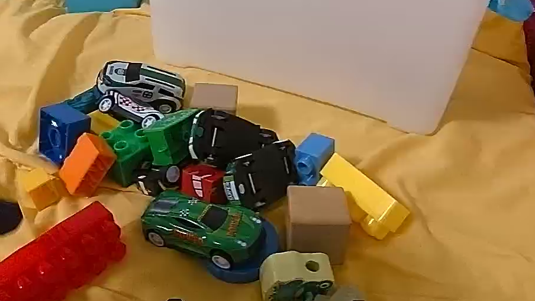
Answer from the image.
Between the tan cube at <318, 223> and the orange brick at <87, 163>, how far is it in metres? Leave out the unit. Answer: 0.128
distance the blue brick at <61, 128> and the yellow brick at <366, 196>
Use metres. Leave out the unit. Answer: 0.183
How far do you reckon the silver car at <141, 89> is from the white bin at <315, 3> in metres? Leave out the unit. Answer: 0.130
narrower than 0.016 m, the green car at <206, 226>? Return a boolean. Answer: false
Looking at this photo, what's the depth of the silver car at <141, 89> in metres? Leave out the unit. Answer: 0.284
